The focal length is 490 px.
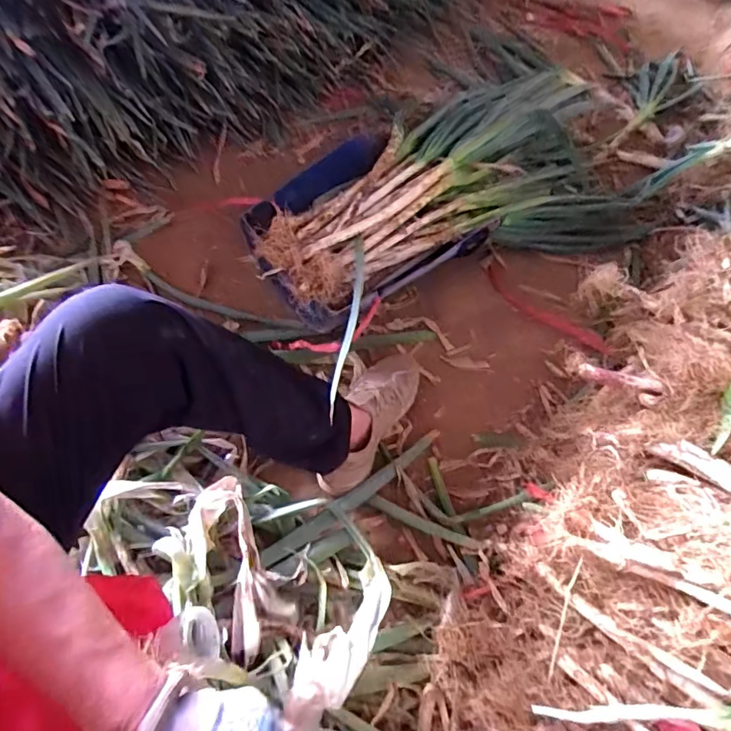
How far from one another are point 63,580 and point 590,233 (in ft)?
3.465

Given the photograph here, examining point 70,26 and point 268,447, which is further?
point 70,26

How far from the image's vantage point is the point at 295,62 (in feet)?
3.849

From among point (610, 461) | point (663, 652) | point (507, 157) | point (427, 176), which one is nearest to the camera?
point (663, 652)

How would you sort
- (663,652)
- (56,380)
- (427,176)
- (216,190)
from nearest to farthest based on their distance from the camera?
(56,380) < (663,652) < (427,176) < (216,190)

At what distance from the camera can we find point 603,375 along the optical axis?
722mm

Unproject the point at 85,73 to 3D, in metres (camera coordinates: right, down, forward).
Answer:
(-0.567, -0.592, 0.998)

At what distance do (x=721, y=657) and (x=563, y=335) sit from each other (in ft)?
1.848

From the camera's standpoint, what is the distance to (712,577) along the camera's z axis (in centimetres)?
50.1

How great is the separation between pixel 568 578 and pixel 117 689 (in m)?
0.478

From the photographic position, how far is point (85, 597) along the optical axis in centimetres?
34.2

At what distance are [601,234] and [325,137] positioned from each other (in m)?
0.682

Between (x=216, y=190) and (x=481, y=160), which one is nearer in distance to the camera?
(x=481, y=160)

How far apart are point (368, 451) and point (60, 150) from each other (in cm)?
89.4

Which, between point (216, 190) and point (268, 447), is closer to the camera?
point (268, 447)

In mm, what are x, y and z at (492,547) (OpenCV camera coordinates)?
(181, 260, 703)

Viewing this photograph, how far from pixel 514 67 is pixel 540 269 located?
70.3cm

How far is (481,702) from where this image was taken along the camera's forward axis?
587 mm

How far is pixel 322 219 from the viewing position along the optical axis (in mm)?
851

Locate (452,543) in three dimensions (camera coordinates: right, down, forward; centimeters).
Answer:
(12.7, 25.9, 71.9)

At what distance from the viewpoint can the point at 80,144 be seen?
0.996 metres

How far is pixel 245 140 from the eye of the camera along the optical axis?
1.210 m

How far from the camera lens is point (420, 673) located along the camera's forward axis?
0.636m
